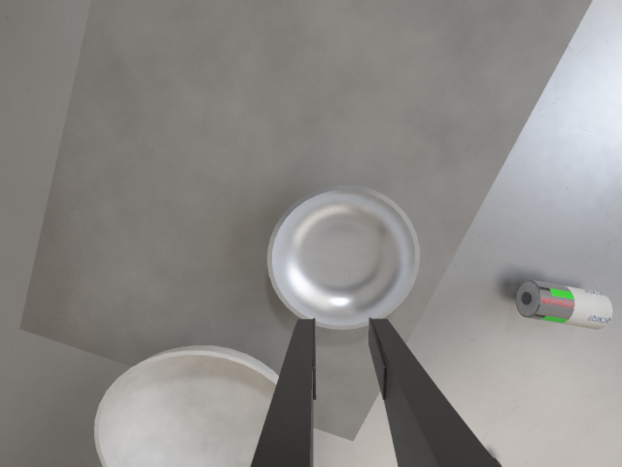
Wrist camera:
The depth of the battery seen at [564, 305] is 23.0 cm.
In the real scene, the battery seen at [564, 305] and the bowl seen at [343, 257] are separated by 14.7 cm, point to point.
The bowl seen at [343, 257] sits 24.3 cm from the camera.
Measured from the camera, the spot at pixel [304, 133] is 22.6 cm away.
The segment joining the spot at pixel [472, 91] and the spot at pixel [86, 341] has a length of 32.1 cm.
Relative to the camera, the spot at pixel [37, 24] sits at a depth of 21.0 cm.
